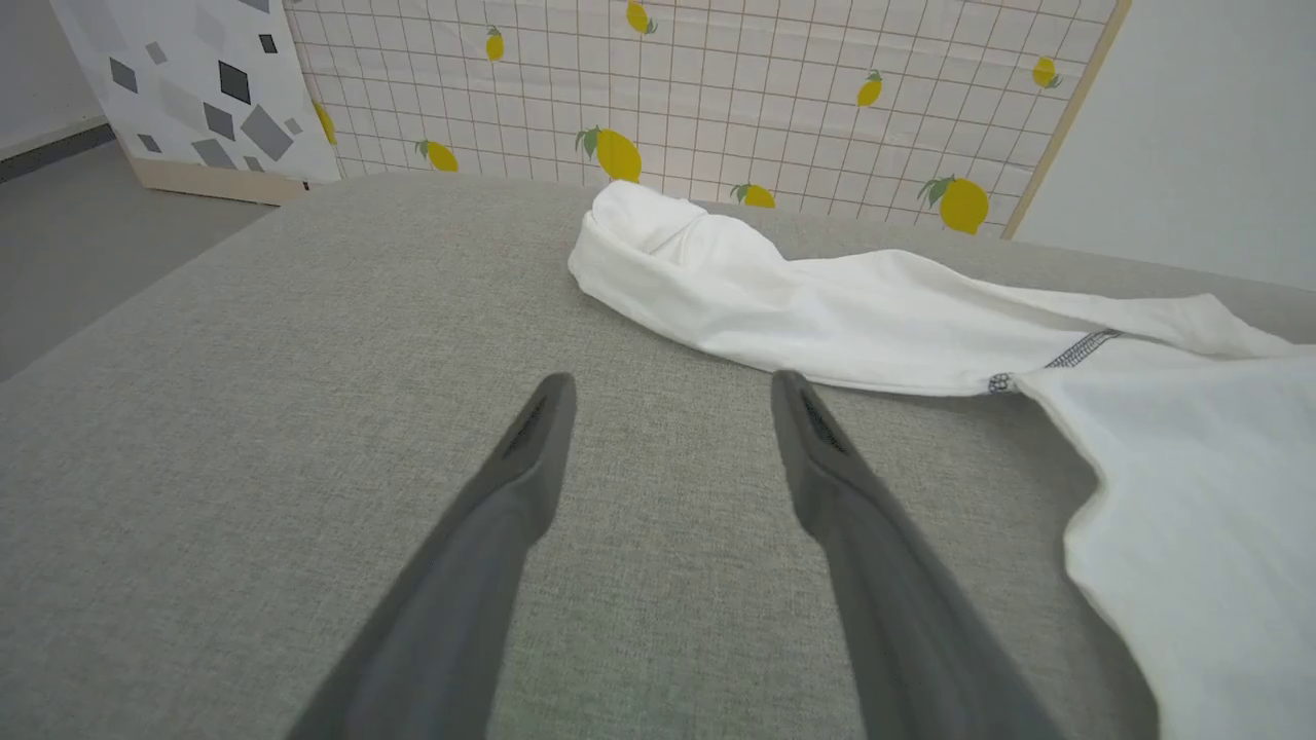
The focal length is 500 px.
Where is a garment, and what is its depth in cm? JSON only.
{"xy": [843, 309], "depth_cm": 24.2}
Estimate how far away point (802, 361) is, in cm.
22.3
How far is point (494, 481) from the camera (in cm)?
8.1
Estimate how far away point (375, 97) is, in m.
0.89
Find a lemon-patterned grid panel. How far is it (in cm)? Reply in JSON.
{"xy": [720, 94], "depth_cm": 79.1}
